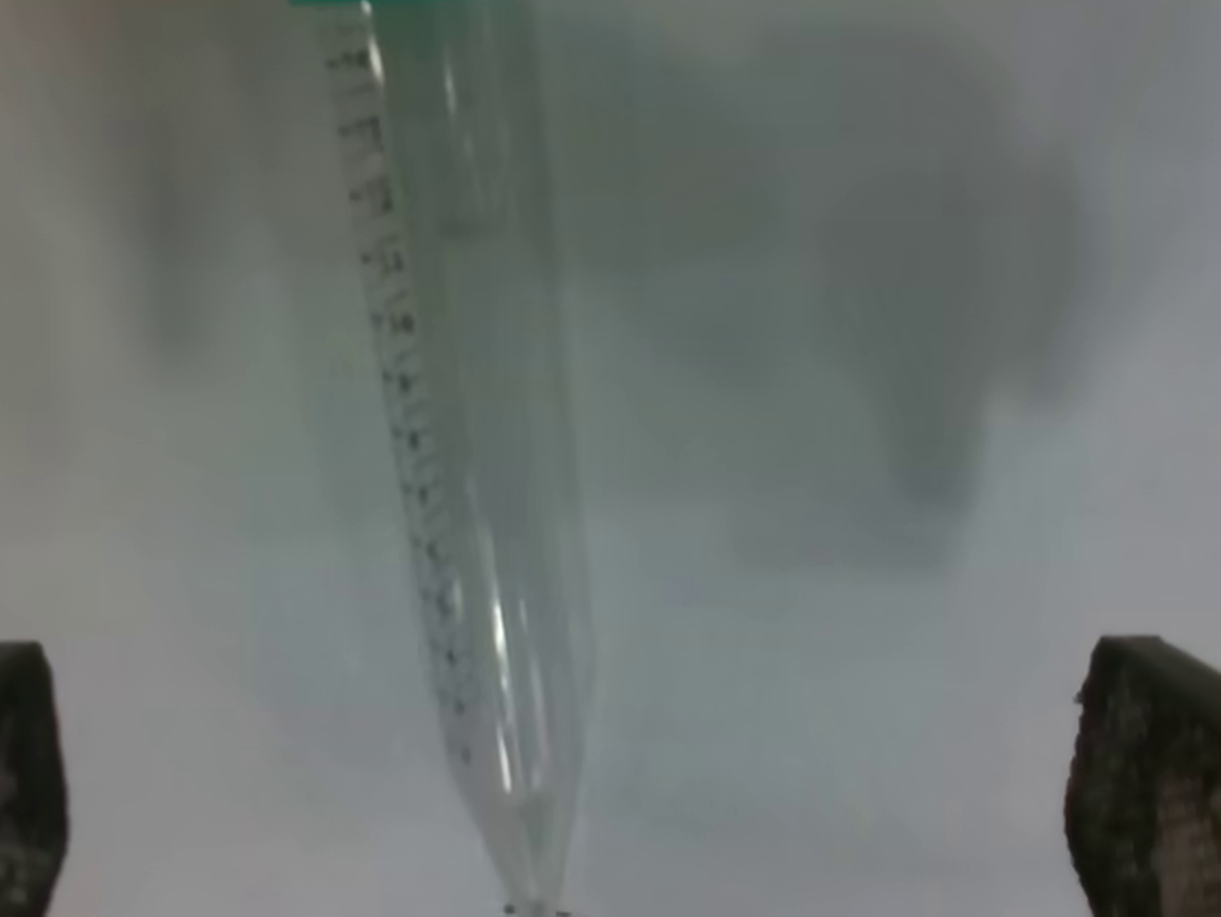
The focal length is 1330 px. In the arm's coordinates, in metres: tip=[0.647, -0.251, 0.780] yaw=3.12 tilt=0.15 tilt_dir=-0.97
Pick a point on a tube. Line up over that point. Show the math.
Tube: at (469, 414)
Where the gripper would land: (564, 556)
Offset right in the image ≈ -0.011 m
Offset up in the image ≈ 0.018 m
Image right, in the arm's axes = (cos(yaw), sin(yaw)) = (cos(3.12), sin(3.12)) = (-1.000, 0.022)
Image up, in the arm's axes = (-sin(yaw), cos(yaw)) = (-0.022, -1.000)
Move = offset right × image right + offset up × image up = -0.011 × (-1.000, 0.022) + 0.018 × (-0.022, -1.000) = (0.011, -0.018) m
New position = tip + move = (0.647, -0.251) + (0.011, -0.018) = (0.658, -0.269) m
Length of the move = √(0.011² + (-0.018)²) = 0.021 m
Lined up before the move (within 0.02 m)? 0.021 ≥ 0.02, so no
